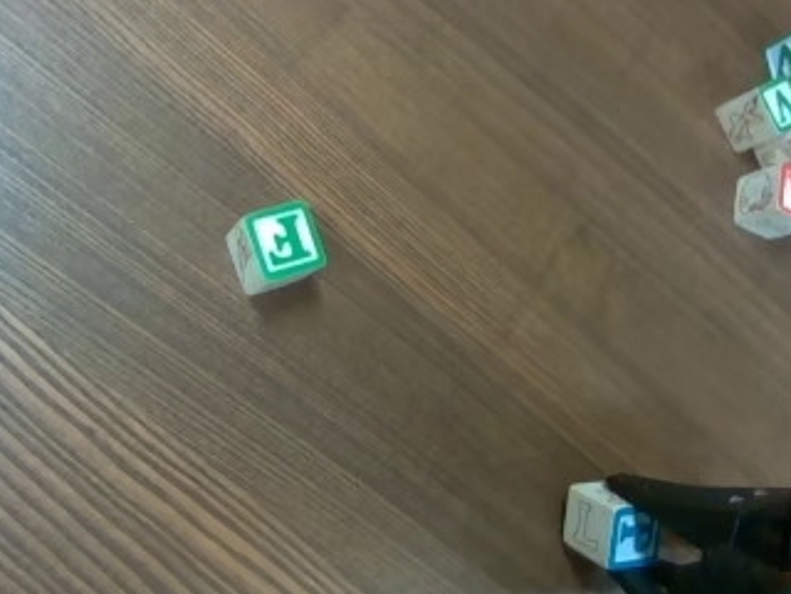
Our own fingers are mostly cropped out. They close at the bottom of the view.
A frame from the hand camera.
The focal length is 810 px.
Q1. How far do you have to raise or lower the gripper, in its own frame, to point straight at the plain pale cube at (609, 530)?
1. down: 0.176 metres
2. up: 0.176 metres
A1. 1. down: 0.176 metres

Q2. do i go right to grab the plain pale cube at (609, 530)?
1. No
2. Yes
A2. 2. Yes

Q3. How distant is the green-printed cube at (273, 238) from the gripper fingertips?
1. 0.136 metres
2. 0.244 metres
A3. 2. 0.244 metres

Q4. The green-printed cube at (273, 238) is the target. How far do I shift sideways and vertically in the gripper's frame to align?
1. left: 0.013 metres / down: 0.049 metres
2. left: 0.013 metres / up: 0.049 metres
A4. 1. left: 0.013 metres / down: 0.049 metres

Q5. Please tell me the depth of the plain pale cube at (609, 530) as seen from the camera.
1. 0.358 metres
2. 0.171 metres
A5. 1. 0.358 metres

